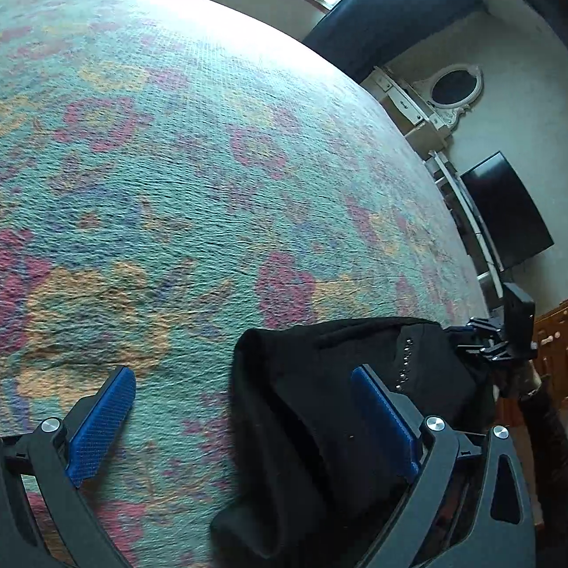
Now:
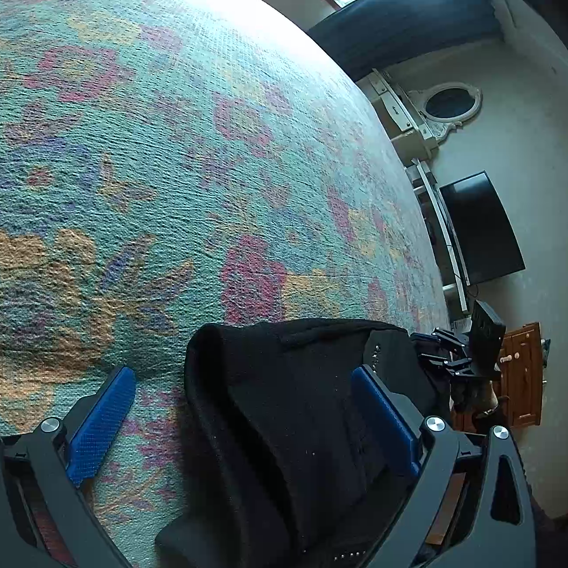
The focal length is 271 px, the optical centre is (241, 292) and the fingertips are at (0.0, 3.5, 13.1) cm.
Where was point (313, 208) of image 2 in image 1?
[333, 219]
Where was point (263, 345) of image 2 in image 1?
[299, 344]
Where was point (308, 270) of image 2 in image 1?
[335, 276]
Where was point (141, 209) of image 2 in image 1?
[181, 238]
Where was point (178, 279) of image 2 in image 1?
[220, 294]
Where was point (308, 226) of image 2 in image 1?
[331, 236]
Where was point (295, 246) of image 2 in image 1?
[321, 256]
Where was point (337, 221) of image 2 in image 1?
[359, 227]
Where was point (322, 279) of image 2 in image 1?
[350, 283]
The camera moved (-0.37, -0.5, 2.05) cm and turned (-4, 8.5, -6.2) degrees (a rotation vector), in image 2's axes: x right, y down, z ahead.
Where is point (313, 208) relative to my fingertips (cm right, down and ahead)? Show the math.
Same point in image 1: (333, 219)
Lens distortion: too large to triangulate
Depth ≈ 22.5 cm
Right of the camera ≈ 6.3 cm
Down from the camera ≈ -7.4 cm
Offset = (right, down, depth) - fingertips = (6.3, -7.4, 22.5) - (0.0, 3.5, 13.1) = (6.3, -10.9, 9.4) cm
Between the fingers? no
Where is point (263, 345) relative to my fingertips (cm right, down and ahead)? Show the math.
Same point in image 1: (299, 344)
Lens distortion: small
Without the rotation = (299, 344) rotated by (4, -8.5, 6.2) degrees = (253, 327)
Disparity in y = 327 - 345 = -18 px
Pixels from centre = 327 - 292 = 35 px
Depth = (focal length × move down - pixels from centre × move ahead) / disparity = (271 × (-0.5) - 35 × 2.05) / (-18) = (-135.5 - 71.75) / (-18) = -207.25 / (-18) = 11.5 cm
Right of the camera = (x - centre x) × depth / focal length = (263 - 241) × 11.5 / 271 = 0.9 cm
Down from the camera = (y - centre y) × depth / focal length = (345 - 292) × 11.5 / 271 = 2.2 cm
Offset = (right, down, depth) - fingertips = (0.9, 2.2, 11.5) - (0.0, 3.5, 13.1) = (0.9, -1.3, -1.6) cm
Between the fingers? maybe
